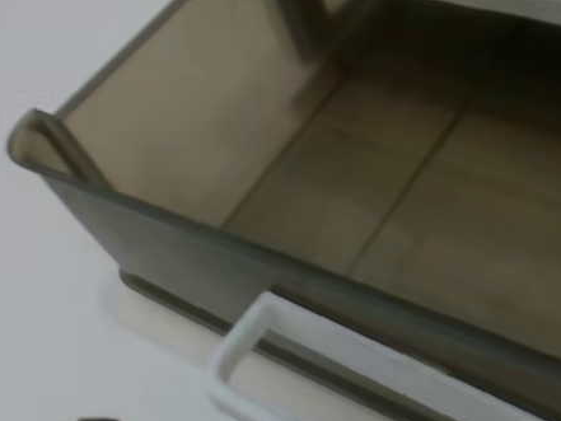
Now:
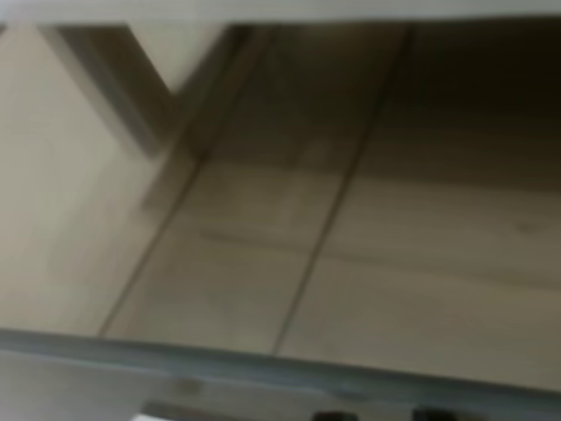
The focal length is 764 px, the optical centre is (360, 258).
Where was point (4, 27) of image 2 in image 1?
out of view
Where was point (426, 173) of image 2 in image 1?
[521, 116]
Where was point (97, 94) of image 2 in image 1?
[278, 12]
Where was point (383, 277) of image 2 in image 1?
[472, 193]
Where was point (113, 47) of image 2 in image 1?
out of view
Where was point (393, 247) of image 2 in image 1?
[484, 171]
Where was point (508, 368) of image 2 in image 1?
[553, 275]
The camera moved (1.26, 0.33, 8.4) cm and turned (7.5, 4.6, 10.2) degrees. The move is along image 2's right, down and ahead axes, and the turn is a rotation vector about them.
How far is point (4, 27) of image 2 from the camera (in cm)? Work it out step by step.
Same point in image 1: out of view, so can't triangulate
Estimated depth ≈ 23.7 cm
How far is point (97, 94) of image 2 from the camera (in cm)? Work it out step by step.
Same point in image 1: (278, 12)
Lens distortion: small
Corrected for the turn = (278, 12) rotated by (-7.5, -4.6, -10.2) degrees = (186, 139)
Parallax in x = 186 - 97 = 89 px
Pixels from centre = 186 - 360 = -174 px
Depth = (focal length × move right - pixels from centre × move ahead) / parallax = (764 × 1.26 - (-174) × 8.4) / 89 = (962.64 - (-1461.6)) / 89 = 2424.24 / 89 = 27.2 cm
